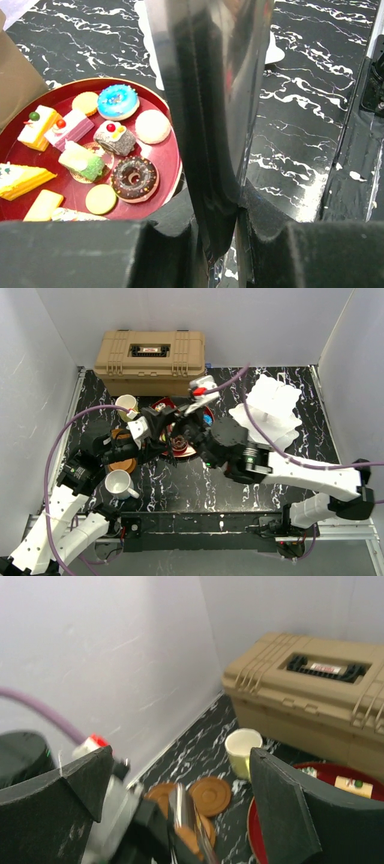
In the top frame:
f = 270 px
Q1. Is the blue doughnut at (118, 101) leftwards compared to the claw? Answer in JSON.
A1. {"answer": true}

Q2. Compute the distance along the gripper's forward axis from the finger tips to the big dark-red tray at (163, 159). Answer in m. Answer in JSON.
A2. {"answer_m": 0.174}

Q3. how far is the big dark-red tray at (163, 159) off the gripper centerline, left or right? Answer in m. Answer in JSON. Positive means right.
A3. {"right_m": -0.099}

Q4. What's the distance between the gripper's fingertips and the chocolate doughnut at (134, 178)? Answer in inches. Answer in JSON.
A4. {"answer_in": 11.3}

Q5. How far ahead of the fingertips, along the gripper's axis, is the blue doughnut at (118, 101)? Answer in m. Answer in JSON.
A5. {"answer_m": 0.256}

